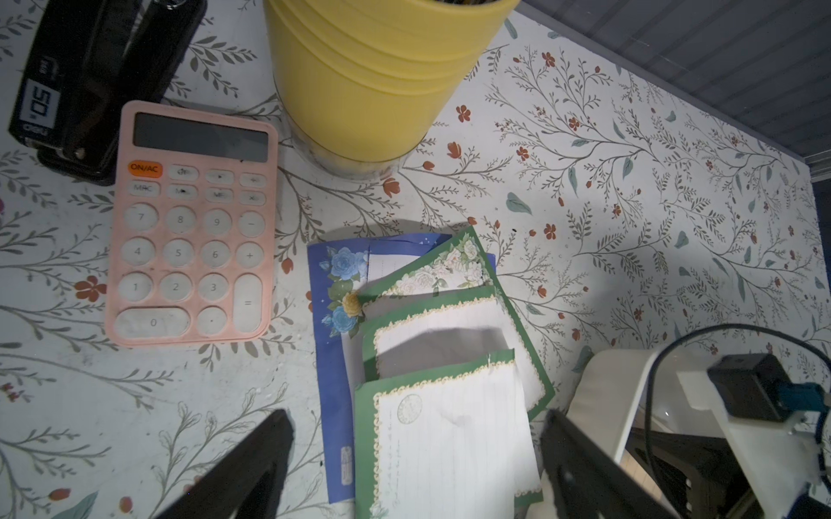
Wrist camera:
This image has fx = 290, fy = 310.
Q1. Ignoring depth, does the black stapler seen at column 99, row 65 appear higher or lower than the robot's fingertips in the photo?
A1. higher

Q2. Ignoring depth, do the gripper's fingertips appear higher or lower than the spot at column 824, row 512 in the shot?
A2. higher

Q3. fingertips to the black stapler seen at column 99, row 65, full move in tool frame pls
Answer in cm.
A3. 17.1 centimeters left; 10.5 centimeters up; 12.3 centimeters forward

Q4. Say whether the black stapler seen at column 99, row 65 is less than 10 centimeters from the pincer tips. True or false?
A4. false

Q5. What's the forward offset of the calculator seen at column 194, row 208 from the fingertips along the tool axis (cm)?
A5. 11.5 centimeters

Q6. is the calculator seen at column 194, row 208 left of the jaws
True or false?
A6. true

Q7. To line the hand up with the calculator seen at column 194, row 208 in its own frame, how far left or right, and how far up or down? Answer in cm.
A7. 13.8 centimeters left; 3.2 centimeters up

